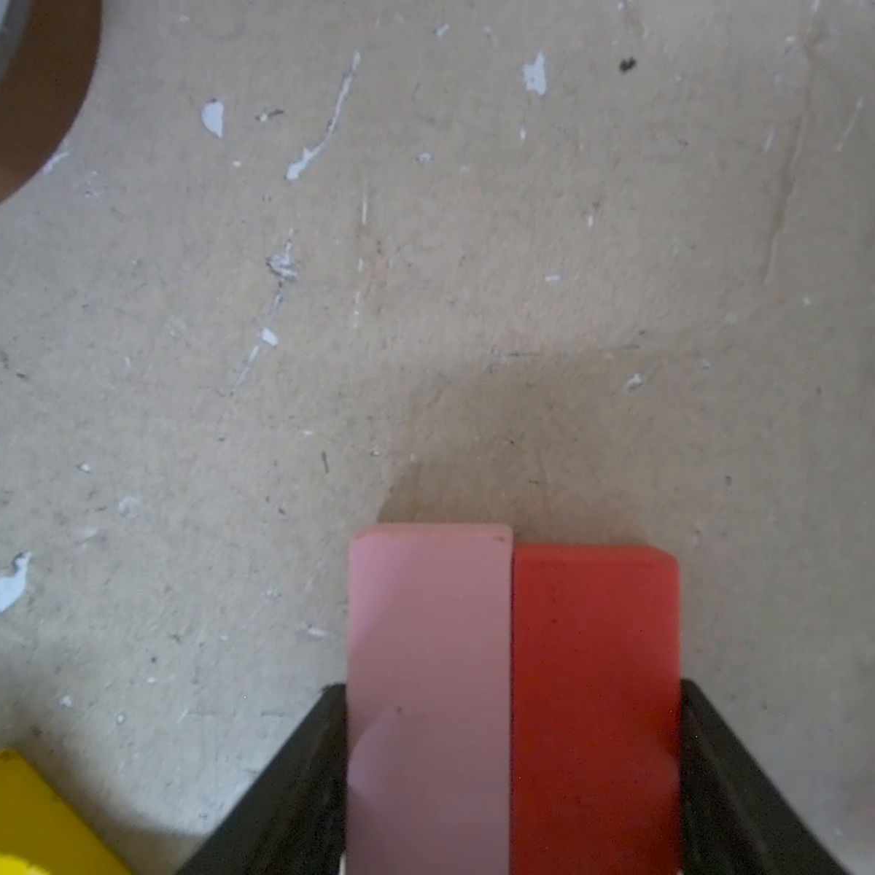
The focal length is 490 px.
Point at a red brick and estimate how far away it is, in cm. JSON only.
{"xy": [596, 682], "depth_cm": 8.6}
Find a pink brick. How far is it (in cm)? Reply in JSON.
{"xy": [430, 682], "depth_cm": 8.6}
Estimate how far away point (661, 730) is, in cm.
8.5
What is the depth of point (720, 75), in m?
0.108
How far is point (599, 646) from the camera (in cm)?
8.6
